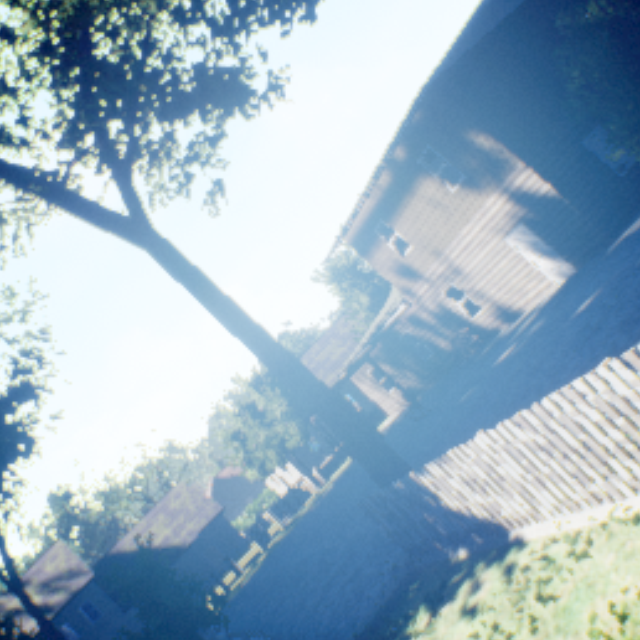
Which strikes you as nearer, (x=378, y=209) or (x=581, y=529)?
(x=581, y=529)

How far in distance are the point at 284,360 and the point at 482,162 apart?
9604 mm

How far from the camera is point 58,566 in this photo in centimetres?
6125

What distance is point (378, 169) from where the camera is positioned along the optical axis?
26573mm

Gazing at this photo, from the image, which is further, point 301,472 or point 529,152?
point 301,472

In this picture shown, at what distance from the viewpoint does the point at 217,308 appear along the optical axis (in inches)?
773

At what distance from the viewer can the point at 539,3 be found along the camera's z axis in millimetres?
25806

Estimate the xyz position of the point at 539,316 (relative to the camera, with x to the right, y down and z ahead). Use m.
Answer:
(6.42, -0.16, 23.72)

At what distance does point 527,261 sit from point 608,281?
778 centimetres

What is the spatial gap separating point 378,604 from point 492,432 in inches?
216

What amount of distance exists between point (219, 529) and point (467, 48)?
4691cm

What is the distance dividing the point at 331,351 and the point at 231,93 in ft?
175

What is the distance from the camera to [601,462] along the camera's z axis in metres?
7.54

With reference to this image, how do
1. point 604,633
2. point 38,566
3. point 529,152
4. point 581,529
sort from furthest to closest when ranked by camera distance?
point 38,566 → point 529,152 → point 581,529 → point 604,633

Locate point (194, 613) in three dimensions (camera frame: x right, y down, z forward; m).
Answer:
(-3.31, 7.60, 20.84)

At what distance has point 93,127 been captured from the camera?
19272mm

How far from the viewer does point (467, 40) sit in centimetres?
2449

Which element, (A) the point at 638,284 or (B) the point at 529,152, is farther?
(B) the point at 529,152

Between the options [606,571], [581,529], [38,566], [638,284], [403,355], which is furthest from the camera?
[38,566]

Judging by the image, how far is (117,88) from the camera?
1912cm

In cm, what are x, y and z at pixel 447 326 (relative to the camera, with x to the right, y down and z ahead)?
(499, 18, 3179)

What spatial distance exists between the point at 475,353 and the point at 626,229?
9721 millimetres

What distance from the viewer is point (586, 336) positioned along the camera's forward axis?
15.6 metres
